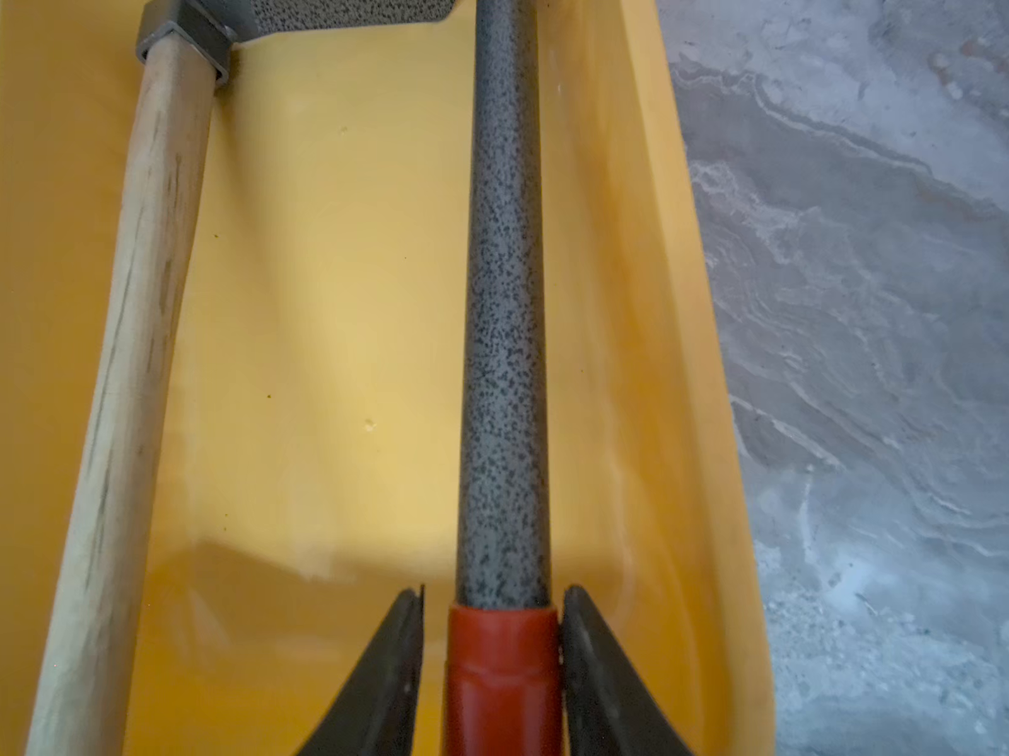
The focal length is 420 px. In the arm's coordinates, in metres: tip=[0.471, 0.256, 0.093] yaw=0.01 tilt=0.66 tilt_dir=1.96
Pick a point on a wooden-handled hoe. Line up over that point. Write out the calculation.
Wooden-handled hoe: at (137, 327)
Spot straight below the gripper: (497, 613)
Offset right in the image ≈ -0.133 m
Offset up in the image ≈ 0.071 m
Image right, in the arm's axes = (cos(yaw), sin(yaw)) = (cos(0.01), sin(0.01)) = (1.000, 0.010)
Image up, in the arm's axes = (-sin(yaw), cos(yaw)) = (-0.010, 1.000)
Move = offset right · image right + offset up · image up = -0.133 · (1.000, 0.010) + 0.071 · (-0.010, 1.000) = (-0.134, 0.070) m
Target = tip + move = (0.471, 0.256) + (-0.134, 0.070) = (0.337, 0.326) m
Length of the move = √((-0.134)² + 0.070²) = 0.151 m
Lined up already (within 0.02 m)? 0.151 ≥ 0.02, so no
